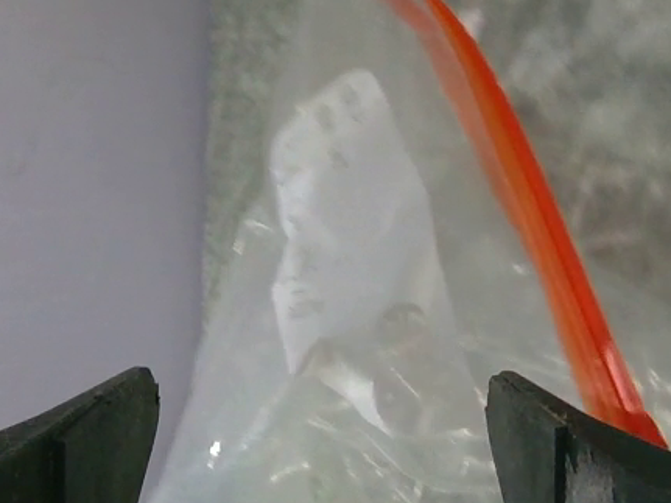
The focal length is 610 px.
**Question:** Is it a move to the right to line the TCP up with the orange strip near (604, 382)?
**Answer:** yes

